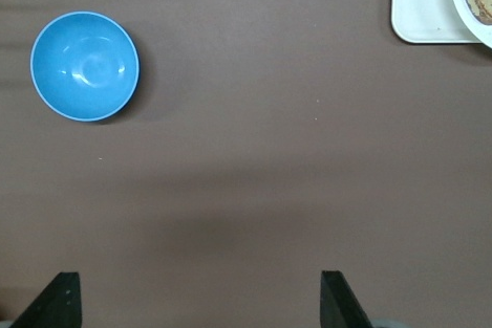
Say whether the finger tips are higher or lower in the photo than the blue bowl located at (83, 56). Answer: The finger tips are lower in the photo.
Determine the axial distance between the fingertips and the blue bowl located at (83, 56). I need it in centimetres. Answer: 38.6 cm forward.
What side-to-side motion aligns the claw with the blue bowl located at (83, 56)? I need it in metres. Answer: Looks like 0.182 m left.
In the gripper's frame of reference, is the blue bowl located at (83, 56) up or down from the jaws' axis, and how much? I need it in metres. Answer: Go 0.122 m up.
